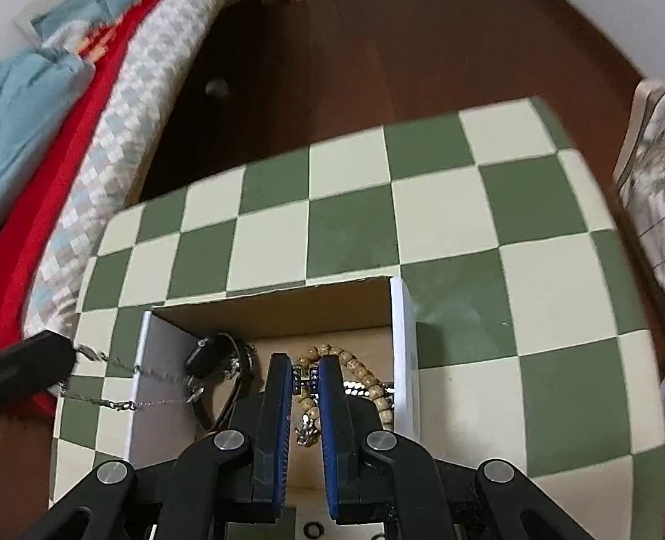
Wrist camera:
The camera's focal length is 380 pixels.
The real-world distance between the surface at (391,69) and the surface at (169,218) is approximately 36.9 inches.
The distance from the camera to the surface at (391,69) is 41.3 inches.
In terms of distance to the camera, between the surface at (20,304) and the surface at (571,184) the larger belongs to the surface at (20,304).
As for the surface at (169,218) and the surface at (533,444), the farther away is the surface at (169,218).
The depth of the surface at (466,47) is 39.0 inches.
